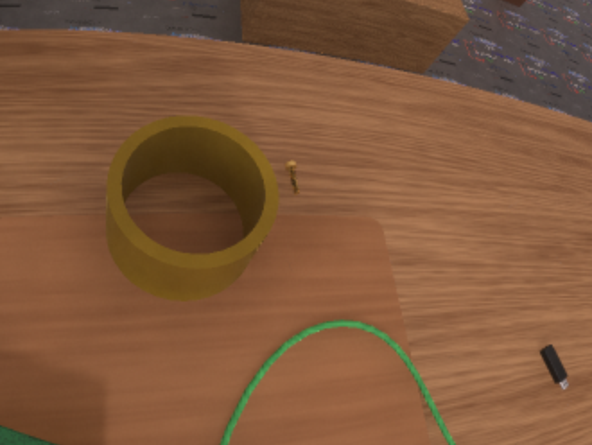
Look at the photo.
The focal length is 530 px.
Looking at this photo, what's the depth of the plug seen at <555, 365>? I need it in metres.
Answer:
roughly 0.350 m
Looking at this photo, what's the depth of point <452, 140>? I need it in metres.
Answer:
roughly 0.427 m
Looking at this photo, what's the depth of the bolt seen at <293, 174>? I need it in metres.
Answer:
roughly 0.347 m
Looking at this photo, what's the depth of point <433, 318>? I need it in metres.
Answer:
roughly 0.339 m
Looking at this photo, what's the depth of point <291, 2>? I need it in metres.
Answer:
roughly 1.528 m
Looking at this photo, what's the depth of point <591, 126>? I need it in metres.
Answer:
roughly 0.533 m
